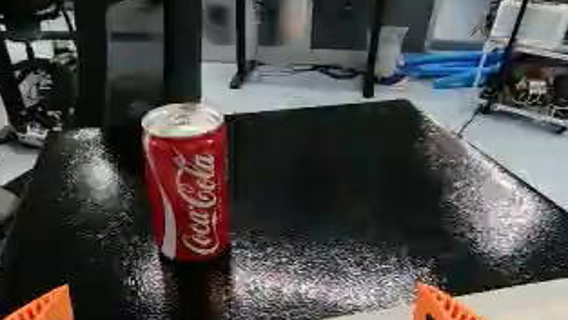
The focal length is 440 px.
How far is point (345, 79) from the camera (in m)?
3.095
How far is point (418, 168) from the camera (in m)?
0.439
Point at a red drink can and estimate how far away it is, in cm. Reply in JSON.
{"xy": [187, 184], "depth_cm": 28.6}
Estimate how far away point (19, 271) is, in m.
0.338
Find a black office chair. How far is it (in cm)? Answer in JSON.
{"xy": [140, 19], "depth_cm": 67.1}
